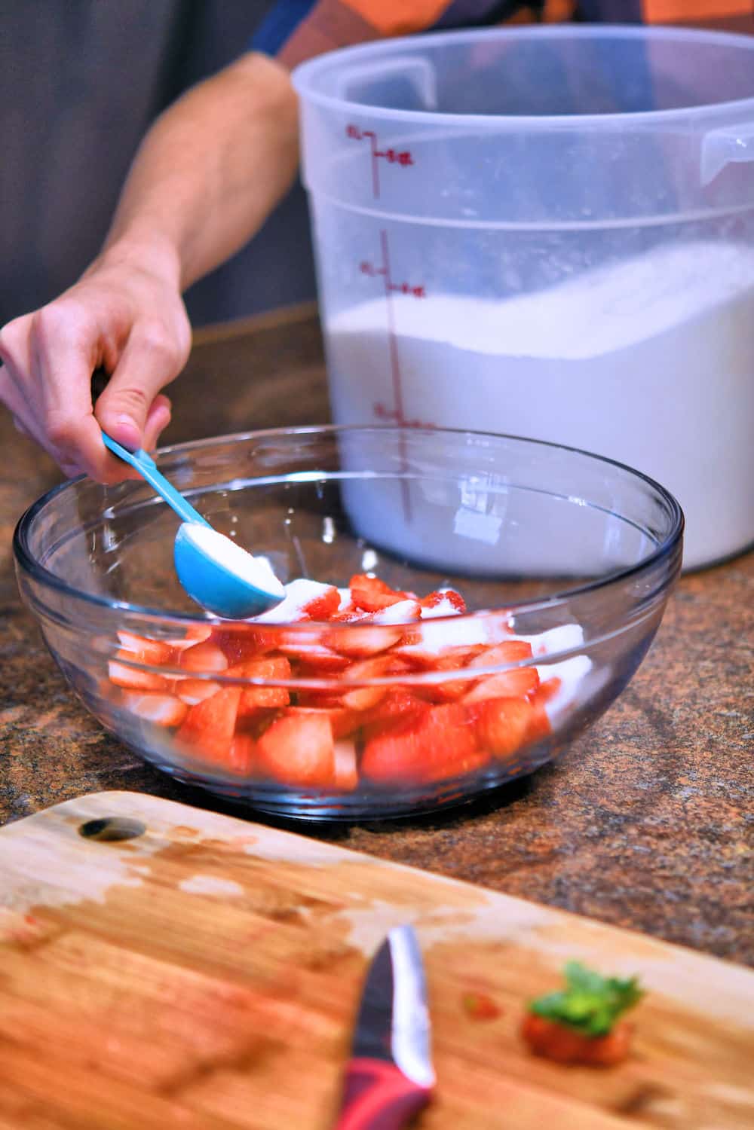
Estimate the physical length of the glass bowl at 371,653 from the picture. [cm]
22.9
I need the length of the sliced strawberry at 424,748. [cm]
4.0
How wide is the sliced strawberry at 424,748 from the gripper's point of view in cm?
2.3
